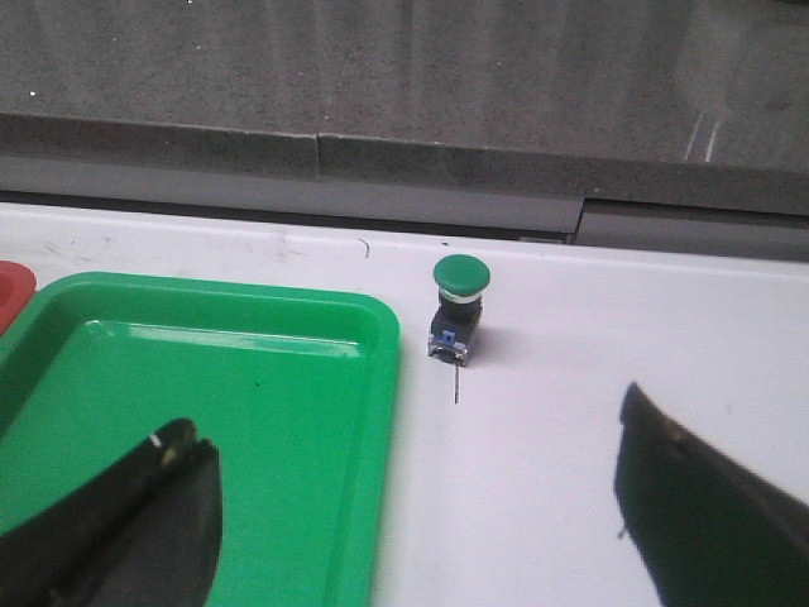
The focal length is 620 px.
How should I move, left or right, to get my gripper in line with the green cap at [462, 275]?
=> For the green cap at [462, 275], it's right.
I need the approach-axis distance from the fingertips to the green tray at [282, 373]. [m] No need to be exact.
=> Roughly 0.29 meters.
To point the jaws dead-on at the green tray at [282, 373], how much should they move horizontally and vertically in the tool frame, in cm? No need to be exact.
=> You'd move 9 centimeters left and 14 centimeters down.
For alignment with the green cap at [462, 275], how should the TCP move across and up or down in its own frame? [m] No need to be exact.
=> The gripper should go 0.04 meters right and 0.06 meters down.
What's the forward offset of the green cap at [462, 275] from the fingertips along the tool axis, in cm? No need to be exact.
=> Estimated 29 centimeters.
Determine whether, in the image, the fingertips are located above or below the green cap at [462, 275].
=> The fingertips appear below the green cap at [462, 275] in the image.
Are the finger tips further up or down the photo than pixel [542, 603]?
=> In the photo, the finger tips appear further up.
